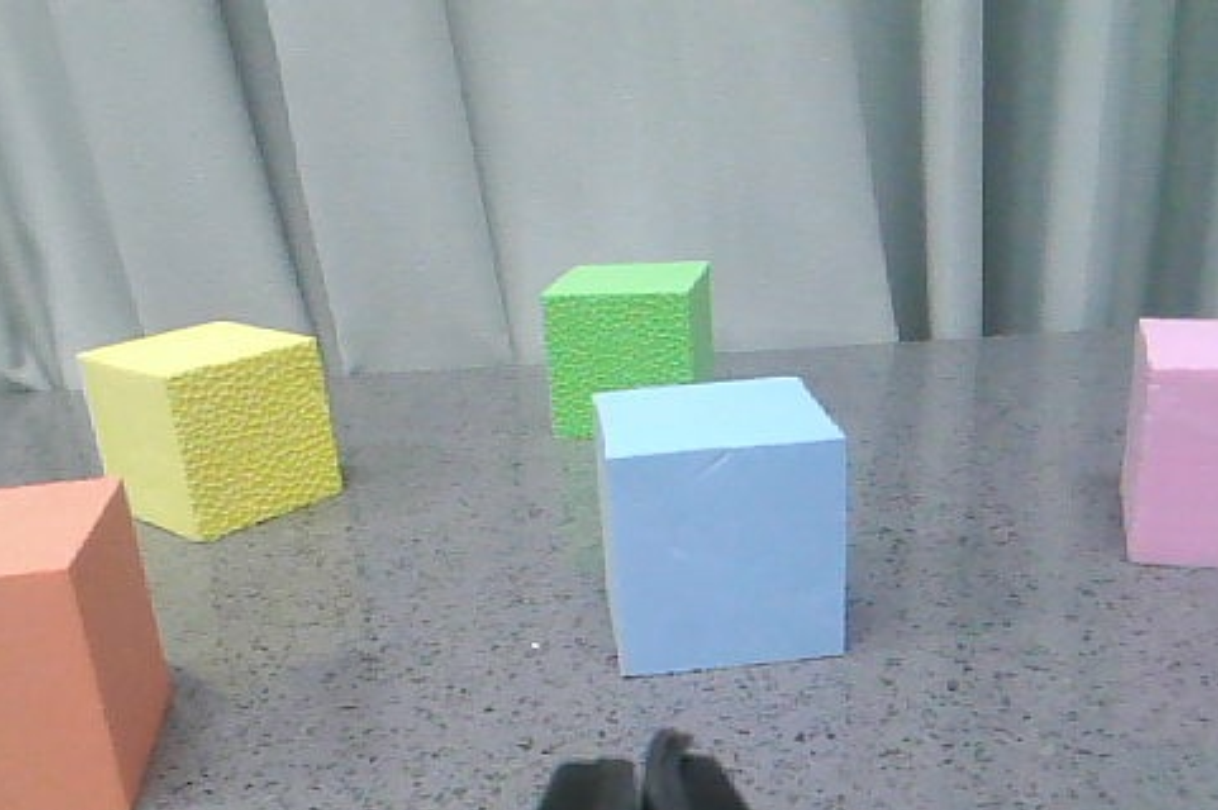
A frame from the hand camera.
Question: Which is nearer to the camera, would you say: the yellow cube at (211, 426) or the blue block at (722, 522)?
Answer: The blue block.

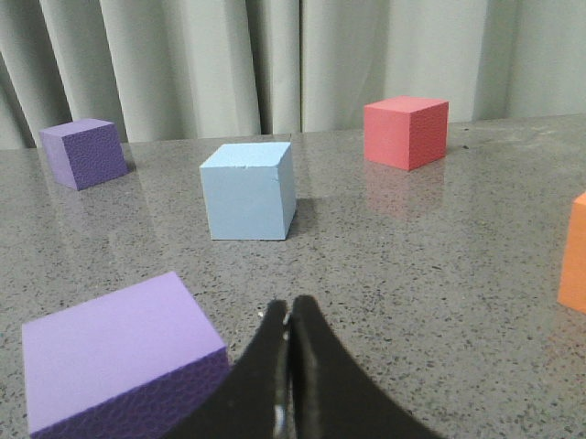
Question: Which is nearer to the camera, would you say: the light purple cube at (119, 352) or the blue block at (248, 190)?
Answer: The light purple cube.

